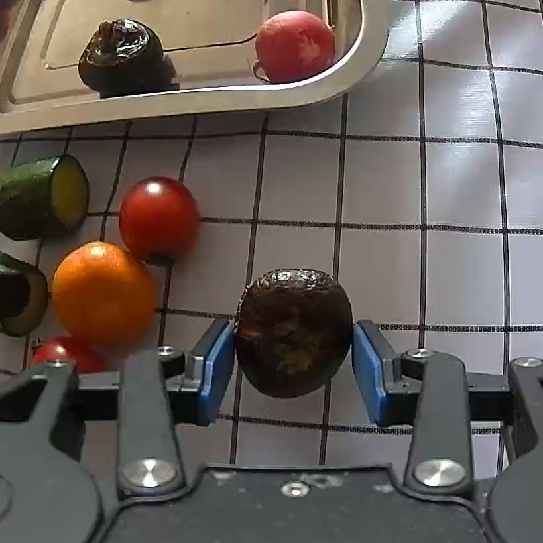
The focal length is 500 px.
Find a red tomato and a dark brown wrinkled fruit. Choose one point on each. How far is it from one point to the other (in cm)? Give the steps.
Red tomato: pixel (158, 210), depth ≈ 18.7 cm
Dark brown wrinkled fruit: pixel (294, 315), depth ≈ 14.0 cm
Difference across the image ≈ 6.1 cm
Depth difference = 18.7 - 14.0 = 4.7 cm
Total distance = √(difference across the image² + depth difference²) = √(6.1² + 4.7²) = 7.7 cm
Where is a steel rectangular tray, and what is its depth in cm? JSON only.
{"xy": [7, 75], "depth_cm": 26.1}
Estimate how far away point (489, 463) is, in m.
0.17
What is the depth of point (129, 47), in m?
0.22
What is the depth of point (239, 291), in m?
0.20
